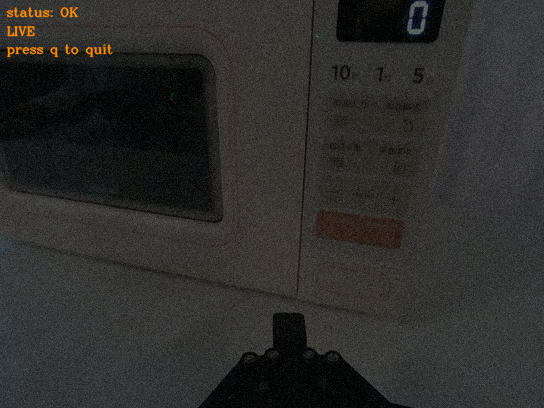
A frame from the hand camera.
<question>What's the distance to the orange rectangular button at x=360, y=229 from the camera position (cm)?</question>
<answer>Somewhere near 23.4 centimetres.</answer>
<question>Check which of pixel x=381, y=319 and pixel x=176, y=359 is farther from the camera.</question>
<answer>Pixel x=381, y=319, it's more distant.</answer>
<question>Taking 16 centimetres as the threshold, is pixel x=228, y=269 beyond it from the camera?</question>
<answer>Yes.</answer>
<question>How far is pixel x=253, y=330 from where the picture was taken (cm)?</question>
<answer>Pixel x=253, y=330 sits about 26.6 centimetres away.</answer>
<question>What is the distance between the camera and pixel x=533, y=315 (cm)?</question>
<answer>About 28.5 centimetres from the camera.</answer>
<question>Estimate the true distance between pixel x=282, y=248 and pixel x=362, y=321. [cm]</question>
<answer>9.2 centimetres or so.</answer>
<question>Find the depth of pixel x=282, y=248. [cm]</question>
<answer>Approximately 26.0 centimetres.</answer>
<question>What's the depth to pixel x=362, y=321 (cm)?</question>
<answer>Depth: 27.5 centimetres.</answer>
